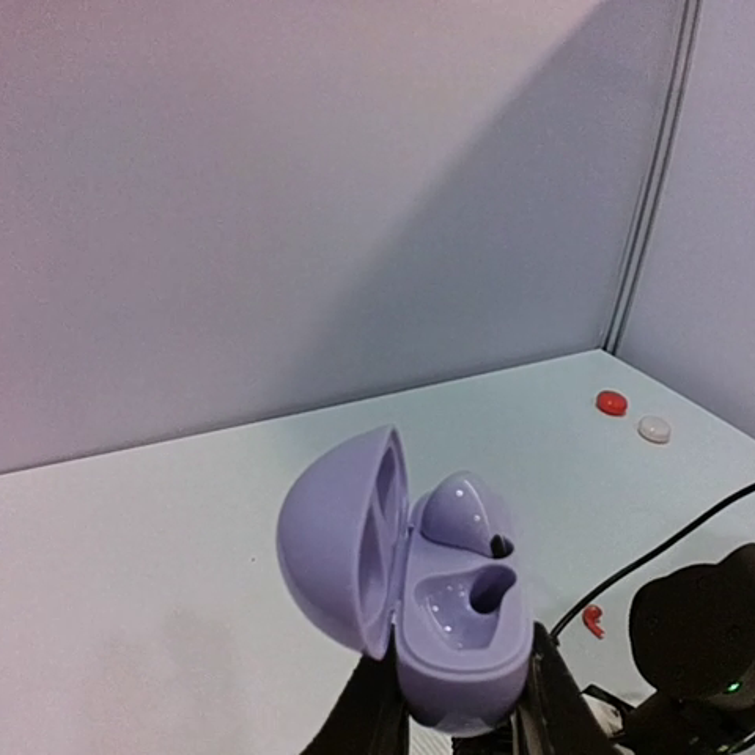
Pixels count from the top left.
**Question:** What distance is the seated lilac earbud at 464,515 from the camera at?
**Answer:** 8.7 centimetres

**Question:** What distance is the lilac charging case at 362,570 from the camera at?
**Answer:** 6.9 centimetres

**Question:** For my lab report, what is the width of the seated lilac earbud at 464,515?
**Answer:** 1.5 centimetres

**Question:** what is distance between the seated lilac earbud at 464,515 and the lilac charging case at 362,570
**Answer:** 2.3 centimetres

